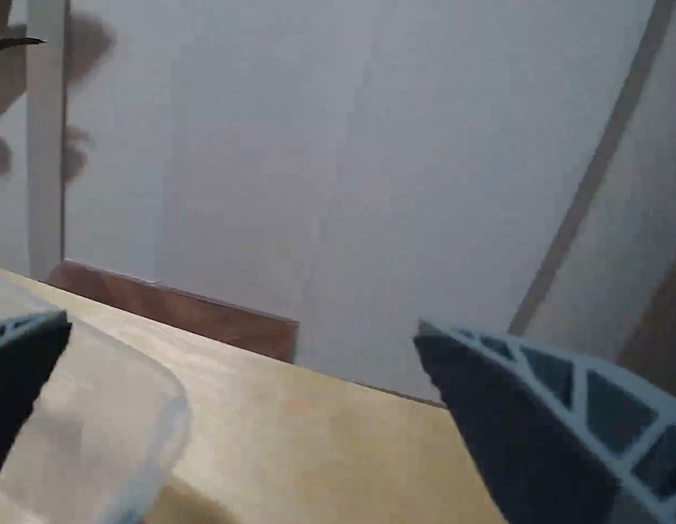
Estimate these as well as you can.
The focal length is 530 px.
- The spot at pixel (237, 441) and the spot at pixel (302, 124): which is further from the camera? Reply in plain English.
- I think the spot at pixel (302, 124).
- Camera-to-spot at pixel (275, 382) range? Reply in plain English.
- Roughly 0.5 metres.
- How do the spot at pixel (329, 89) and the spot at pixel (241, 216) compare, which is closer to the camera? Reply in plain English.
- The spot at pixel (329, 89) is the nearer one.
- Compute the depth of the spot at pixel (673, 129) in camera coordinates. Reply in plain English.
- I'd say 1.3 metres.
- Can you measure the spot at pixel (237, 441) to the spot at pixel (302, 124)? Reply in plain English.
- 1.0 metres
